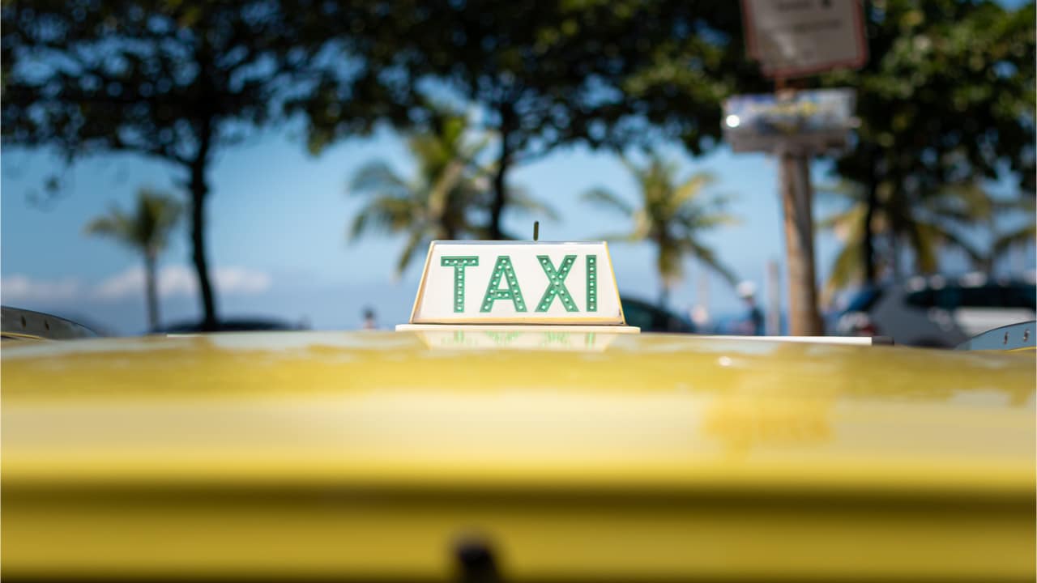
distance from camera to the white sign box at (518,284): 190 cm
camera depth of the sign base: 180 cm
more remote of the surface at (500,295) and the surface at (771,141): The surface at (771,141)
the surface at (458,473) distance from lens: 150 cm
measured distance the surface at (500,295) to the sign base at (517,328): 11 cm
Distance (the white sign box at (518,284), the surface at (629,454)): 45 cm
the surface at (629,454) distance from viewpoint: 150 cm
